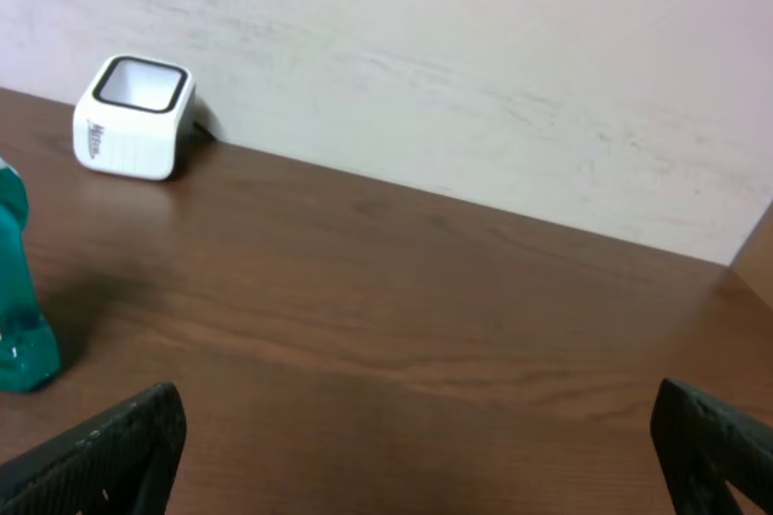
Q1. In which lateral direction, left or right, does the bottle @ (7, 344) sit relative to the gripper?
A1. left

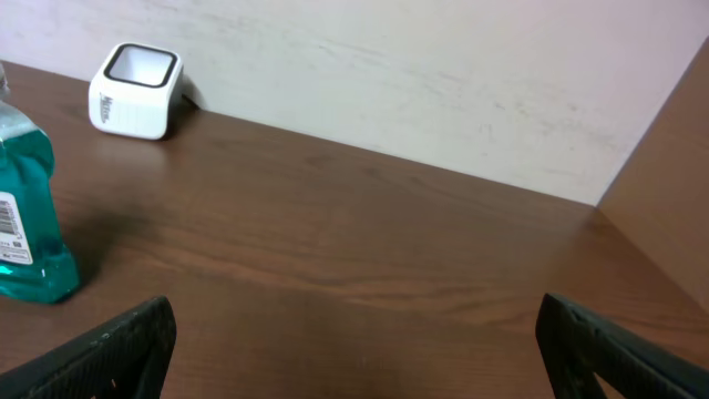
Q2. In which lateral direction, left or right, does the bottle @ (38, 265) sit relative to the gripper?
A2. left

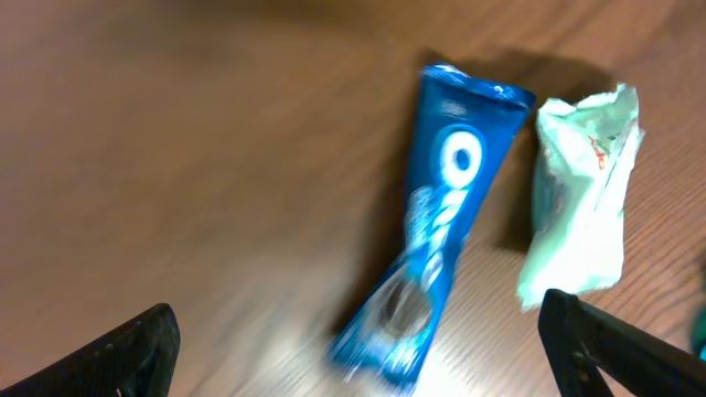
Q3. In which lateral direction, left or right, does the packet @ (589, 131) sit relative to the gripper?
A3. right

